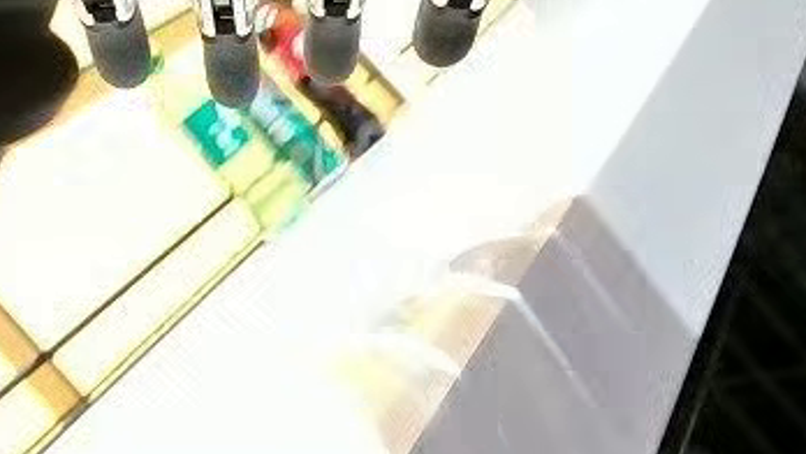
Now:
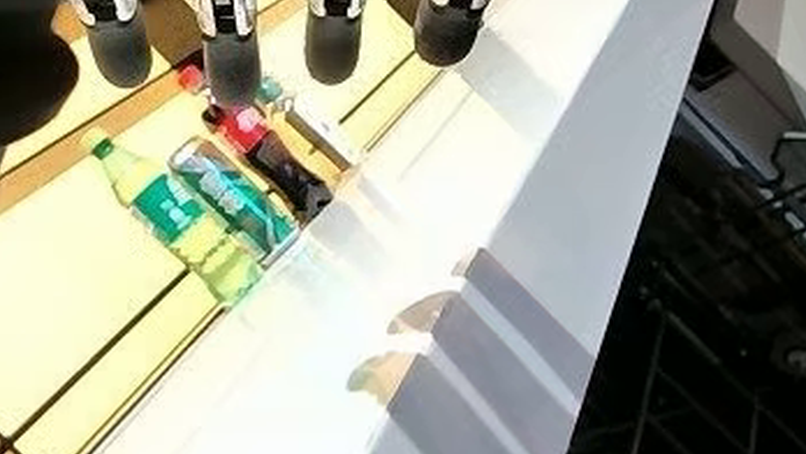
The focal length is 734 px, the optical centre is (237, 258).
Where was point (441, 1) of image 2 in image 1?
on the gripper
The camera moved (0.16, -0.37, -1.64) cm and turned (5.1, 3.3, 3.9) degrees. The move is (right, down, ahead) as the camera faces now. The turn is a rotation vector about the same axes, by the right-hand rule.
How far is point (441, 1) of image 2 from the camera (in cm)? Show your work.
Match in image 1: it moves with the camera, so can't triangulate
Estimated depth ~ 15.6 cm
